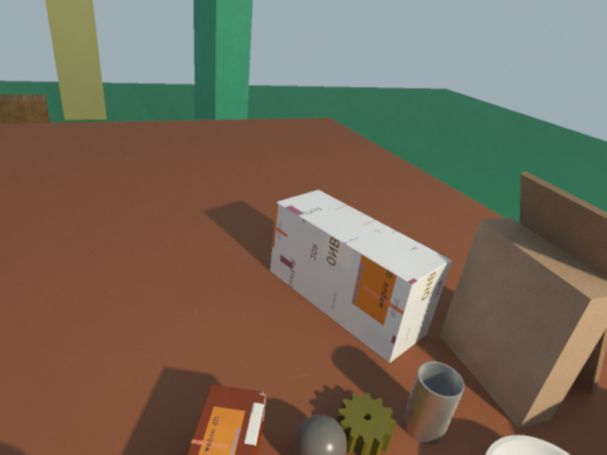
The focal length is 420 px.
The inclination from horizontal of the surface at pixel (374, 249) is 0°.
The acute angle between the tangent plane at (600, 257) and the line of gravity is 24°.
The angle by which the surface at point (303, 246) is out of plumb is 0°.
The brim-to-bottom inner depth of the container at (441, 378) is 2.3 inches.
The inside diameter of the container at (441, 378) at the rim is 1.4 inches.
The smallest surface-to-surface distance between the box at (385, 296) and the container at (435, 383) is 2.2 inches.
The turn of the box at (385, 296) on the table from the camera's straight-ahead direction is 46°.
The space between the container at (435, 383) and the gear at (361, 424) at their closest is 0.6 inches.
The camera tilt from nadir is 61°.
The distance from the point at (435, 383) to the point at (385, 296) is 3.7 inches.
